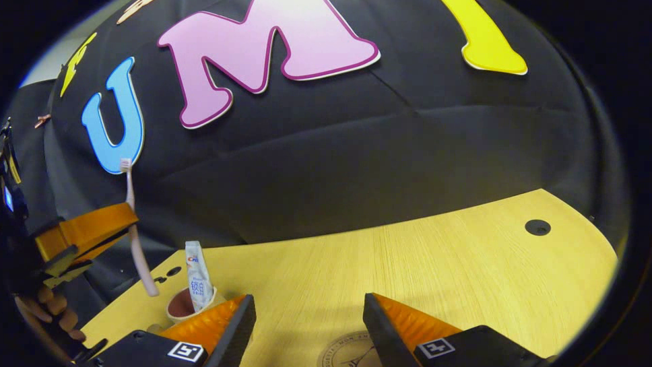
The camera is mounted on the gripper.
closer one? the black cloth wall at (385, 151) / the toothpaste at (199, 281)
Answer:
the toothpaste
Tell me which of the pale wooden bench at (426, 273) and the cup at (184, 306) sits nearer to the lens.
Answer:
the cup
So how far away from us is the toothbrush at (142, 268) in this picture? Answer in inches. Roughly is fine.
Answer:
6 inches
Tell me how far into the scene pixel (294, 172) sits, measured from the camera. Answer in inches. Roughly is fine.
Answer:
15 inches
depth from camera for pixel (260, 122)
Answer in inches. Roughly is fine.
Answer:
13 inches
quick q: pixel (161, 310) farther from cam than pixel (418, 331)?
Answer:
yep
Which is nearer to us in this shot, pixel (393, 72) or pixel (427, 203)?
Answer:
pixel (393, 72)
